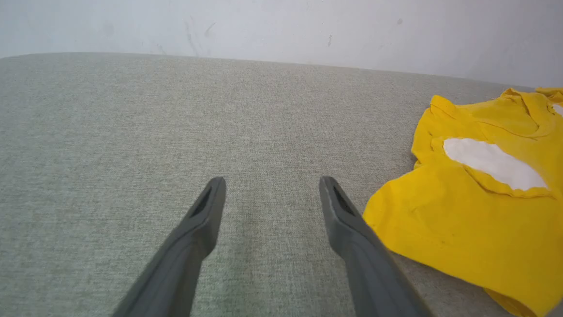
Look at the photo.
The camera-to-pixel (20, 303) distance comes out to 10.6 centimetres.
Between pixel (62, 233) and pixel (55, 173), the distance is 5.1 centimetres.
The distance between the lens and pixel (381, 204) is 14.1 centimetres.
